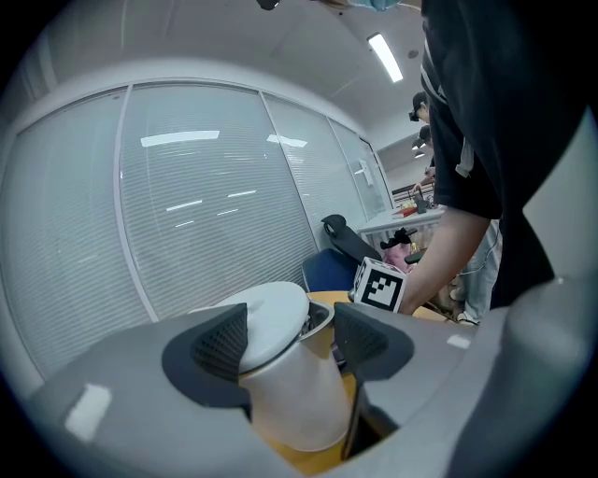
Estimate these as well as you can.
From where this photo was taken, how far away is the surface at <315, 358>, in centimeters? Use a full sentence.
In this image, the depth of the surface at <315, 358> is roughly 8.6 cm.
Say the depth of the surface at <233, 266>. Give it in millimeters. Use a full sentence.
The estimated depth of the surface at <233, 266> from the camera is 694 mm.
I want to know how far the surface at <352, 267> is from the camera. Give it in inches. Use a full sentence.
In this image, the depth of the surface at <352, 267> is roughly 41.1 in.
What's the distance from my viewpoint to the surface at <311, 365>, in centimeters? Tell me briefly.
The depth of the surface at <311, 365> is 9.9 cm.
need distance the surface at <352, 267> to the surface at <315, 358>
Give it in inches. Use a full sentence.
A straight line from the surface at <352, 267> to the surface at <315, 358> would be 41.4 in long.
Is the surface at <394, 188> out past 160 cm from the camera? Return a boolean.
true
